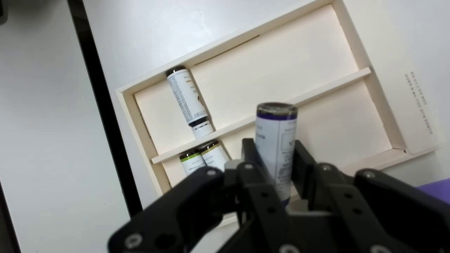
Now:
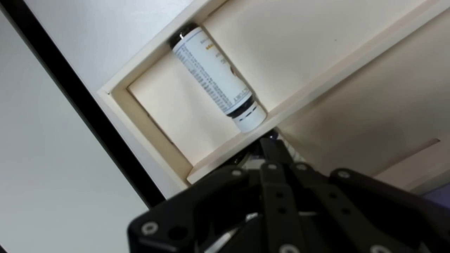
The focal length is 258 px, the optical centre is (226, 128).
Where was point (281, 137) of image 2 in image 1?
[219, 144]
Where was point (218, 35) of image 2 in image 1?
[197, 76]
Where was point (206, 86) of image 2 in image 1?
[180, 103]
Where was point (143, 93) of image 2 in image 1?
[142, 100]
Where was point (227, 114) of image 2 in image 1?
[189, 124]
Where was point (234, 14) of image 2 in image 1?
[210, 67]
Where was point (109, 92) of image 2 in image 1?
[122, 92]
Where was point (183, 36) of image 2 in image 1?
[175, 71]
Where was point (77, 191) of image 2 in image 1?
[75, 156]
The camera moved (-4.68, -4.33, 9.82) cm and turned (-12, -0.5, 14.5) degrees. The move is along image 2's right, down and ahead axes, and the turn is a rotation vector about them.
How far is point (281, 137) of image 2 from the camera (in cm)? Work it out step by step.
In image 1: (219, 144)
Lens distortion: small
Without the rotation = (219, 144) rotated by (12, 0.5, -14.5) degrees = (219, 91)
Parallax in x = 219 - 281 = -62 px
Pixels from centre = 219 - 226 = -7 px
Depth = (focal length * move right - pixels from centre * move ahead) / parallax = (258 * (-4.68) - (-7) * 9.82) / (-62) = (-1207.44 - (-68.74)) / (-62) = -1138.7 / (-62) = 18.4 cm
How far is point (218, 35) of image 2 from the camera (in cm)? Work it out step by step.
In image 1: (197, 76)
Lens distortion: small
Without the rotation = (197, 76) rotated by (12, 0.5, -14.5) degrees = (178, 27)
Parallax in x = 178 - 218 = -40 px
Pixels from centre = 178 - 226 = -48 px
Depth = (focal length * move right - pixels from centre * move ahead) / parallax = (258 * (-4.68) - (-48) * 9.82) / (-40) = (-1207.44 - (-471.36)) / (-40) = -736.08 / (-40) = 18.4 cm
